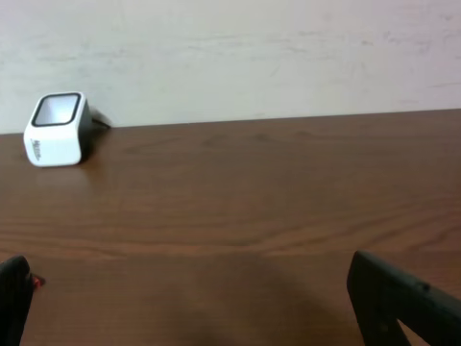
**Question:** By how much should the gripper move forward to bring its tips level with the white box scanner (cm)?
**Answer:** Roughly 39.5 centimeters.

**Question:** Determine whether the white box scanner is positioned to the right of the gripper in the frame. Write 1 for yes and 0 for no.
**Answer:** 0

